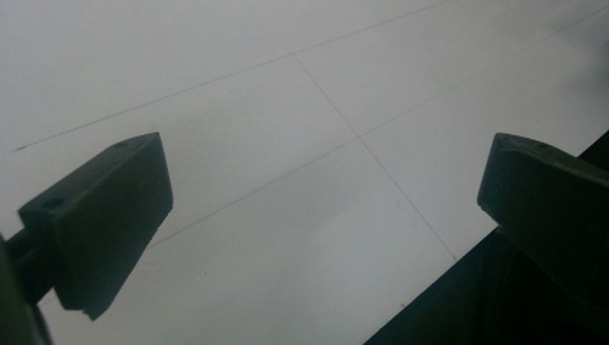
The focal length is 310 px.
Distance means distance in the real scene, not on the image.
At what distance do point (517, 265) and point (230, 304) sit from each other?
7.41 inches

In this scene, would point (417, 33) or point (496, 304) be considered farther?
point (417, 33)

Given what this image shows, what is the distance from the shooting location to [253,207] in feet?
0.641

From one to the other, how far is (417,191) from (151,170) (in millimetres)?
188

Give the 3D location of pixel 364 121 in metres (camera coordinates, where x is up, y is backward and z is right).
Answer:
(0.040, -0.242, 0.046)

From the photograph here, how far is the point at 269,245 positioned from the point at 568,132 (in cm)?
28.7

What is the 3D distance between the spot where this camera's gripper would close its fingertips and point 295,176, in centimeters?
10.4

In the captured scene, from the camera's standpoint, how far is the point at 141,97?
0.216 meters

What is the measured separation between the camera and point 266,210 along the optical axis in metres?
0.196

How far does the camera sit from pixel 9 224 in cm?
16.6

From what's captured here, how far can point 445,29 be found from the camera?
1.034 feet

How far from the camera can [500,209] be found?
0.081m

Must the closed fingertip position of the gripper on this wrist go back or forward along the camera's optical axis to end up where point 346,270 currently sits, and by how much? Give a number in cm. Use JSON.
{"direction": "forward", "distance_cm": 8.0}

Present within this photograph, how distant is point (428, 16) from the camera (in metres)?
0.319

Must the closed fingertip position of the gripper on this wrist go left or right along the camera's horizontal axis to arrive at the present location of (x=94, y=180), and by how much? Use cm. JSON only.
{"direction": "left", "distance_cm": 4.7}

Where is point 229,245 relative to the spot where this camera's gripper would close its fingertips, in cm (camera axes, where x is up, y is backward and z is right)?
(-4.7, -7.4, -4.9)

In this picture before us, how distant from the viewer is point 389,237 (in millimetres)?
203

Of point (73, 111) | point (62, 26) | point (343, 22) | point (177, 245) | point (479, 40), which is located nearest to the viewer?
point (177, 245)

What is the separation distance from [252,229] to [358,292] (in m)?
0.073

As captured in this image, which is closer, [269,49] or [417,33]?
[269,49]

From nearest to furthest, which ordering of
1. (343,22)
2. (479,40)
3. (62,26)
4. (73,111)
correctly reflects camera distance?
(73,111) < (62,26) < (343,22) < (479,40)

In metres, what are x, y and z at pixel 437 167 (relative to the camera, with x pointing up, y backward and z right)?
(0.004, -0.235, 0.100)

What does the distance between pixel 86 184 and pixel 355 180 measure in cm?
17.5

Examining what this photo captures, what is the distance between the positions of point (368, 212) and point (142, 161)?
0.523 feet

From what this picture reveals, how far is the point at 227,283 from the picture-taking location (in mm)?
173

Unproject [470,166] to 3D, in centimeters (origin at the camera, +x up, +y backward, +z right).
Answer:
(0.5, -24.2, 12.9)
